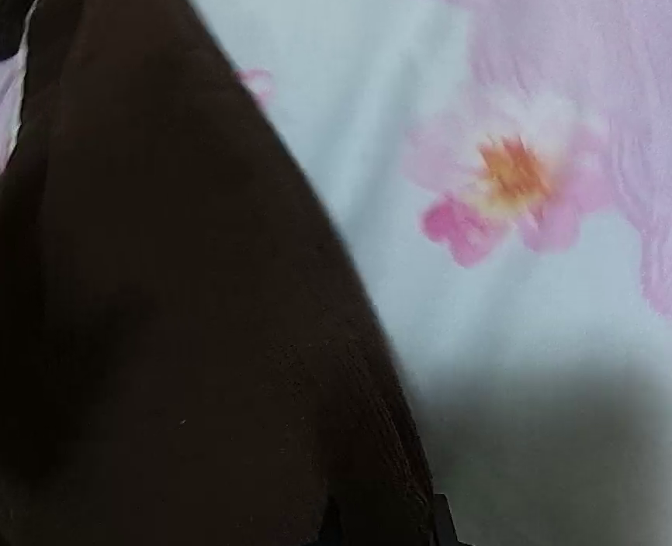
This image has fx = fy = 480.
[INFO] which nearer the spot at (602, 533) or the spot at (126, 410): The spot at (602, 533).
[INFO] est. distance the spot at (546, 392) to the spot at (629, 210): 4.2 centimeters.
[INFO] real distance the spot at (465, 33) to the spot at (126, 410): 14.2 centimeters.
[INFO] the spot at (236, 225) depth (from camera): 13.0 centimeters.
[INFO] range to the spot at (465, 33): 10.9 centimeters.
